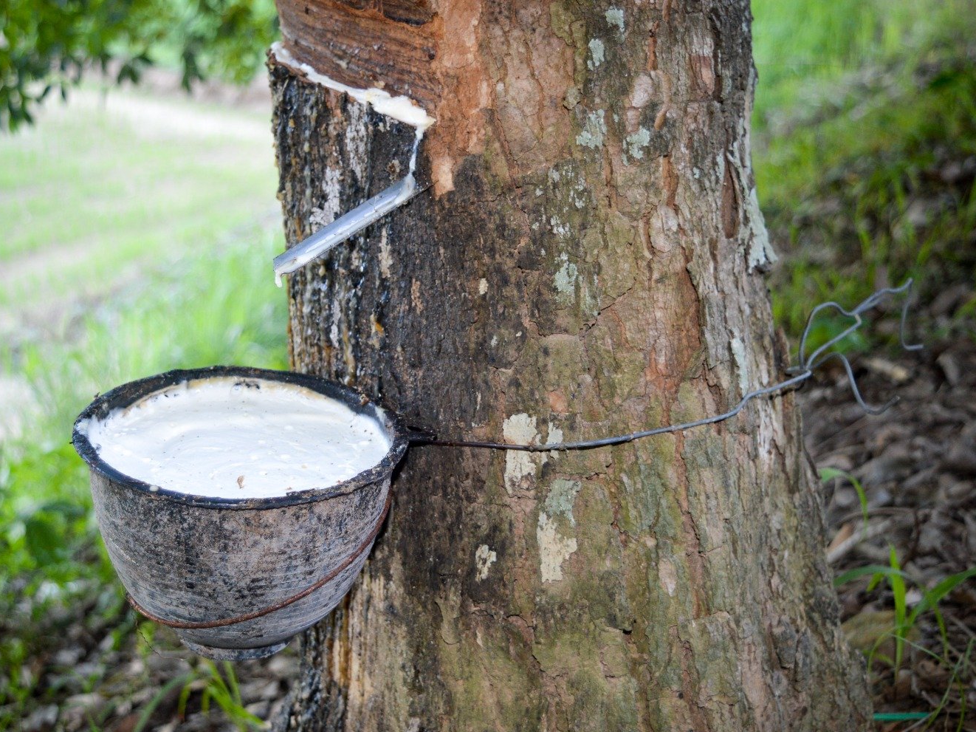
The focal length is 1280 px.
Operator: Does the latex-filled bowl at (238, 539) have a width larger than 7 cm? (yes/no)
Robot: yes
